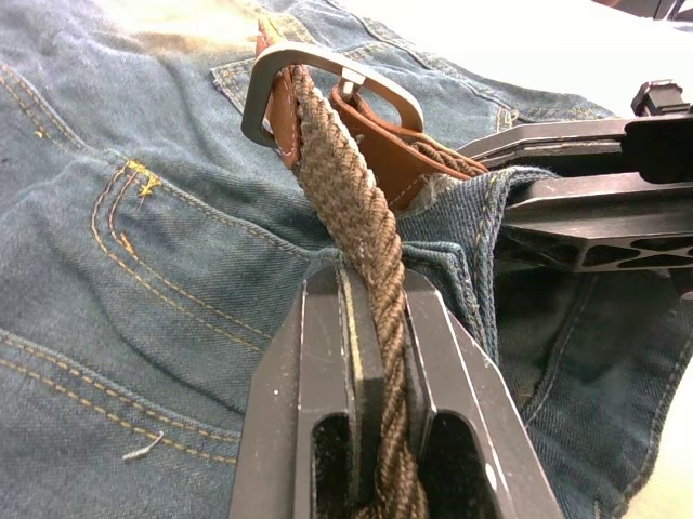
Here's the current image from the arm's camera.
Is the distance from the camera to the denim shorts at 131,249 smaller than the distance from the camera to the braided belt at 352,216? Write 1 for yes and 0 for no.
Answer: 0
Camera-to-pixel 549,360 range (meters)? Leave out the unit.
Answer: 0.143
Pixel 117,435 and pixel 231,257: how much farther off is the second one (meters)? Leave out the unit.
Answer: 0.023
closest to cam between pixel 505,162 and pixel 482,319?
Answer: pixel 482,319
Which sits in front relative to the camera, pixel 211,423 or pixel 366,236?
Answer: pixel 366,236
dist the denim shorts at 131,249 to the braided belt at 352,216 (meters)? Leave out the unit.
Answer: 0.094
